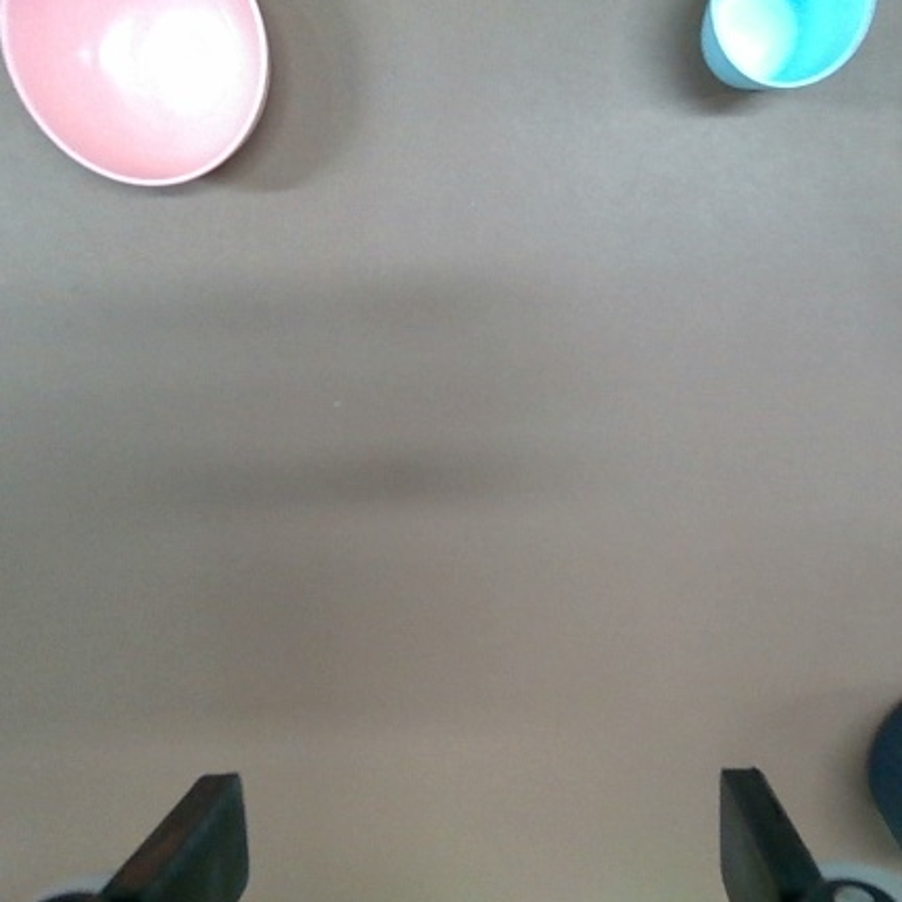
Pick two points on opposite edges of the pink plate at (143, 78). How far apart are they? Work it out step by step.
Physical size ~ 13.2 cm
Opposite edges: (15, 84), (266, 84)
Size in pixels = 266 - 15 = 251 px
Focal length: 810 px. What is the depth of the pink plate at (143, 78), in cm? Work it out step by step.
Depth = focal length * physical size / size in pixels = 810 * 13.2 / 251 = 42.6 cm
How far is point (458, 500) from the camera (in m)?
0.549
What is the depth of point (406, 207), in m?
0.489
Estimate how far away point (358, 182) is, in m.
0.484
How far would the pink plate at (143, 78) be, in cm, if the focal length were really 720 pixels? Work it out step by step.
Depth = focal length * physical size / size in pixels = 720 * 13.2 / 251 = 37.9 cm
